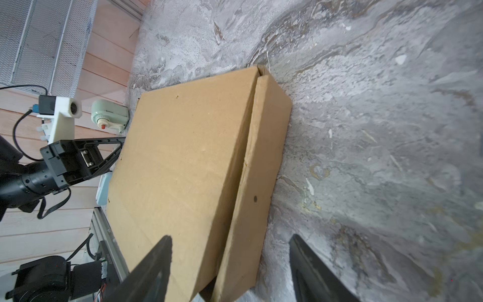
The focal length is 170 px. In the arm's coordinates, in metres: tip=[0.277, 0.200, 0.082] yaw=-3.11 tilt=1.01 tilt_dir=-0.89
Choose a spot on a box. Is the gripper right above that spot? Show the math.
Box: pixel (192, 185)
Where the gripper would land: (284, 228)
Gap right in the picture ≈ -0.047 m
Gap up in the picture ≈ 0.034 m
Picture right, in the arm's axes = (cos(yaw), sin(yaw)) = (cos(-3.11), sin(-3.11)) = (-1.000, -0.032)
Picture up, in the arm's axes = (-sin(yaw), cos(yaw)) = (0.032, -1.000)
Move = gap right × picture right + gap up × picture up = -0.047 × (-1.000, -0.032) + 0.034 × (0.032, -1.000) = (0.048, -0.032) m
Goal = tip + move = (0.277, 0.200) + (0.048, -0.032) = (0.325, 0.168) m
Length of the move = √(0.048² + (-0.032)²) = 0.058 m
Lined up (within 0.02 m)? 0.058 ≥ 0.02, so no
